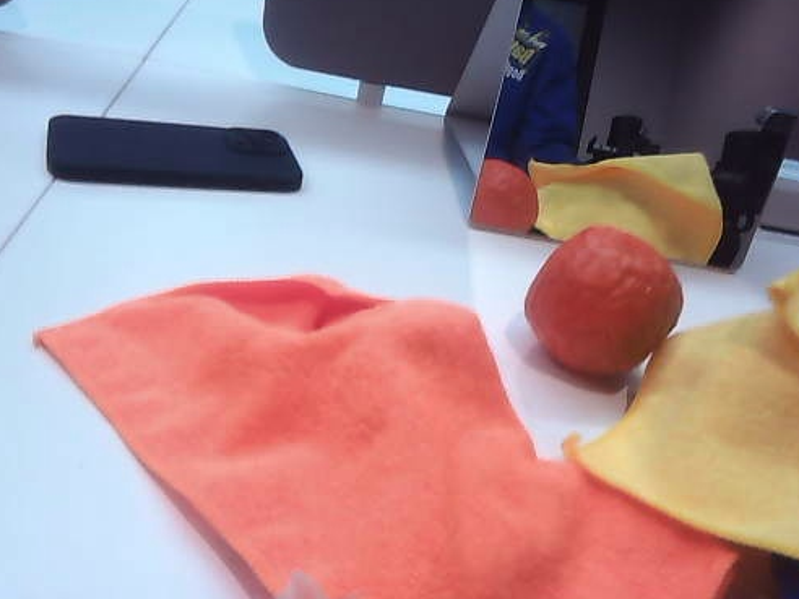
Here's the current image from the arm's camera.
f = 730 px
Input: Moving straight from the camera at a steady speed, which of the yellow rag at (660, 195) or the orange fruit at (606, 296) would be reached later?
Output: The yellow rag
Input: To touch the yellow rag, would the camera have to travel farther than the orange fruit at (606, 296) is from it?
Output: Yes
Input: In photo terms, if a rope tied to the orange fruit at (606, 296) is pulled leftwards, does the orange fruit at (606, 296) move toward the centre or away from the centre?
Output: Toward the centre
